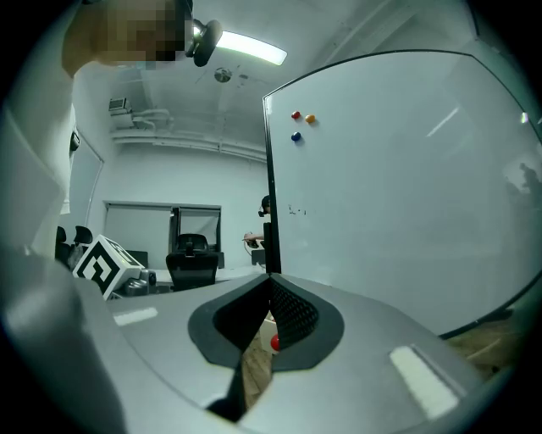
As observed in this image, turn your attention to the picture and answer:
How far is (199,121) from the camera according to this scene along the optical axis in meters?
2.032

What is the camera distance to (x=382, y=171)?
0.683 feet

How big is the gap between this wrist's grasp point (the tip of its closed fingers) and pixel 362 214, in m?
0.227

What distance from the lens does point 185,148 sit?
6.731 ft

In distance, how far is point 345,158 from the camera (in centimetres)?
25.7

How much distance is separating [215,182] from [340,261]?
94.29 inches

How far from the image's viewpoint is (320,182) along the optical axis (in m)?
0.284

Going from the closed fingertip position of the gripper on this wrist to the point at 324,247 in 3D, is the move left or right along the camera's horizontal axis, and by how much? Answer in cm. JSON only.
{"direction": "right", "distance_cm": 12.1}

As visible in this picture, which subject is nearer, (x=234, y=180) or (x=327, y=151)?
(x=327, y=151)

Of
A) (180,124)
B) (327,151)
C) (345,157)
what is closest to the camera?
(345,157)

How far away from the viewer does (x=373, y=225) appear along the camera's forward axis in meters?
0.207

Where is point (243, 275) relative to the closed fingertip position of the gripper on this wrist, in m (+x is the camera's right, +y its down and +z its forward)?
(-0.335, 0.710, 1.377)

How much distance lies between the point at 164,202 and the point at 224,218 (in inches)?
42.70

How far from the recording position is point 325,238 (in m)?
0.258

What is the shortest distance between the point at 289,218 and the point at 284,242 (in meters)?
0.063

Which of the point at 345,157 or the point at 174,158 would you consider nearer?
the point at 345,157

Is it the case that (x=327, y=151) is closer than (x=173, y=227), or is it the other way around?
(x=327, y=151)

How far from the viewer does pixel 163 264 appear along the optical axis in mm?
1607

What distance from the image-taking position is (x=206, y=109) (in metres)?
1.850

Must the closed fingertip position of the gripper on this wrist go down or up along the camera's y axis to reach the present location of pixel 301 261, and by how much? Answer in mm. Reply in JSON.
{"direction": "down", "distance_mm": 57}

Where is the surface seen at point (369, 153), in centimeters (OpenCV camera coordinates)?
(21.7, -13.4, 22.6)

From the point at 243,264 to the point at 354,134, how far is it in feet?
7.397

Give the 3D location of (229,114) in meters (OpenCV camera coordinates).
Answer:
(-0.822, -1.938, 2.079)

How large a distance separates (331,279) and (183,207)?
239.8 centimetres

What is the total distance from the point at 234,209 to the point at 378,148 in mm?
2246

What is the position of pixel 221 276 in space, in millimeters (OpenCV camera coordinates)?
(-591, 753, 1382)

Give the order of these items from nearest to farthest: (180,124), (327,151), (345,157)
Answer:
(345,157) → (327,151) → (180,124)
